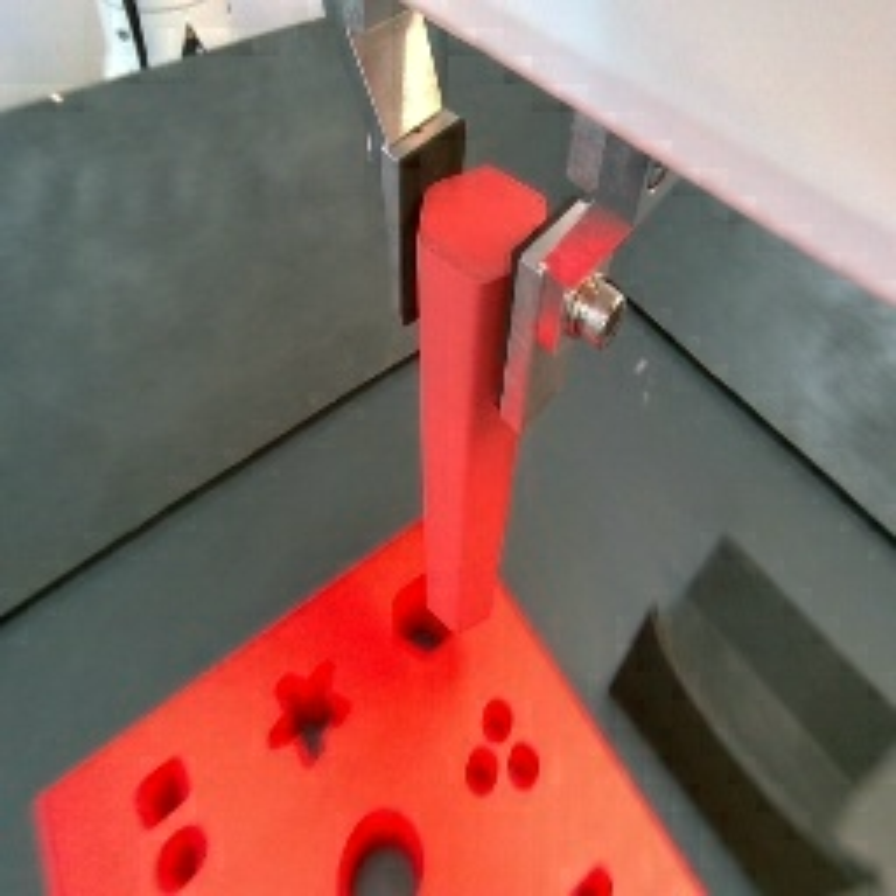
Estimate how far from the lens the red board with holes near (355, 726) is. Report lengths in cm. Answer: 26.7 centimetres or so.
